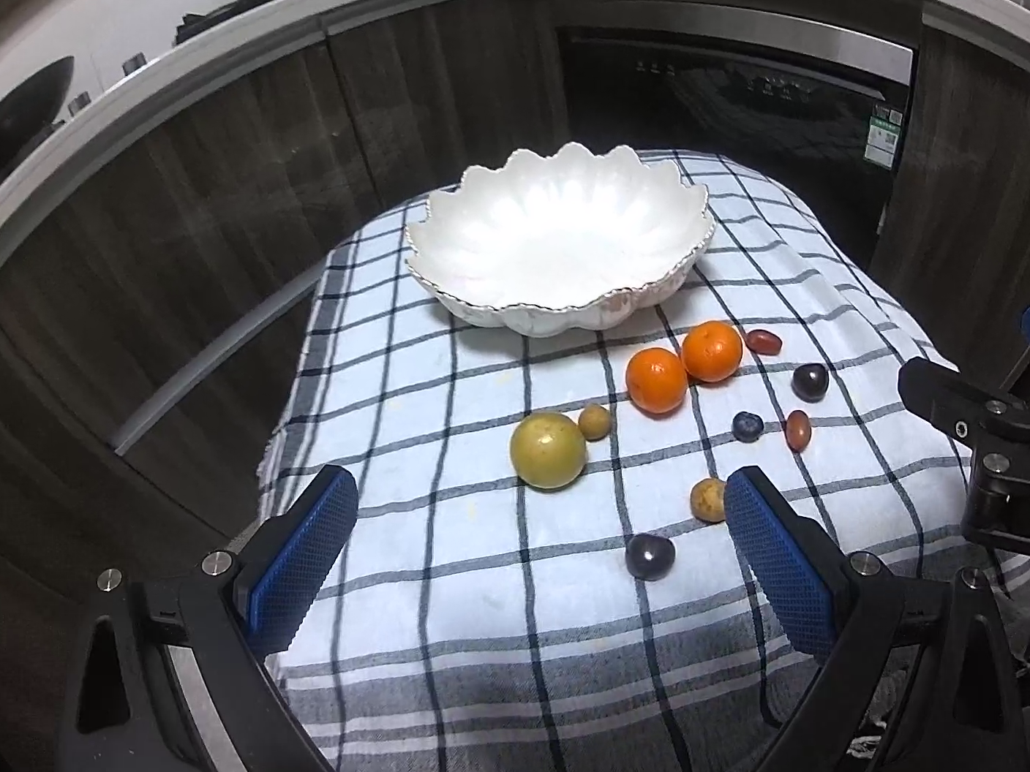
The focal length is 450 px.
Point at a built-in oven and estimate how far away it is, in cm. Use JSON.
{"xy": [799, 99], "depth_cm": 47.7}
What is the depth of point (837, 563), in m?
0.07
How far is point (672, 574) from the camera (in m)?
0.23
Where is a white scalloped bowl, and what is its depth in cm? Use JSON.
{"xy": [539, 245], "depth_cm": 46.7}
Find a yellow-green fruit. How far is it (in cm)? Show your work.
Pixel: (547, 446)
Endpoints: (548, 412), (548, 489)
Size in the image = 489 - 412 = 77 px
Actual size ~ 4.8 cm
Depth = focal length * actual size / size in the image = 450 * 4.8 / 77 = 28.1 cm
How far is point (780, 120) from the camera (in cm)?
52.2
